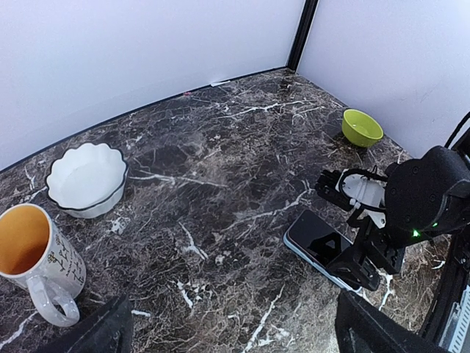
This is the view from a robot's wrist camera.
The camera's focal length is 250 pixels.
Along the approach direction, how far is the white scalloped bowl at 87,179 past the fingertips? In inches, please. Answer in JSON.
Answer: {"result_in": 11.0}
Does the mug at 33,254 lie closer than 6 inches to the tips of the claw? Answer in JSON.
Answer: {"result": false}
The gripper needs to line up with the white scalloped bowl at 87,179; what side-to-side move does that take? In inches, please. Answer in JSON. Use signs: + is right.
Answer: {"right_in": -9.6}
